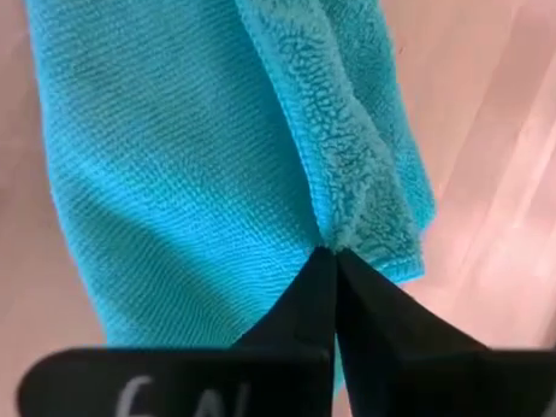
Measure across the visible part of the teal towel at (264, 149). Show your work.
Actual span ≈ 13.1 cm
Edge pixels: (49, 177), (411, 130)
Apparent span = √((411 - 49)² + (177 - 130)²) = 365 px
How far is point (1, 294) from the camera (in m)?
0.12
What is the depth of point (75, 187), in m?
0.11
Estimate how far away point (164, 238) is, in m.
0.12
